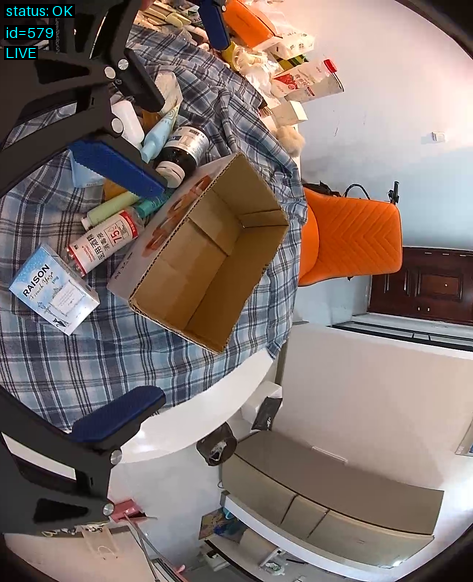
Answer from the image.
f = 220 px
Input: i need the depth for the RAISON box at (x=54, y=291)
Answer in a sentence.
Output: It's 16 cm away.
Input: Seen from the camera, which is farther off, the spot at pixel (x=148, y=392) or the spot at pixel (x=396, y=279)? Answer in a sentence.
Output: The spot at pixel (x=396, y=279) is further away.
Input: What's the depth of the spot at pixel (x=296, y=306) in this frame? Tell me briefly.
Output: About 189 cm from the camera.
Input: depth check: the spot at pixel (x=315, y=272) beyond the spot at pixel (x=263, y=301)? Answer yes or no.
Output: yes
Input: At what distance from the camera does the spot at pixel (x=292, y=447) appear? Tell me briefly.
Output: About 139 cm from the camera.
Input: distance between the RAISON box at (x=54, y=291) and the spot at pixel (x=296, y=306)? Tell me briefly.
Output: Approximately 189 cm.
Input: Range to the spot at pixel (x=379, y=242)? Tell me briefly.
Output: Around 89 cm.
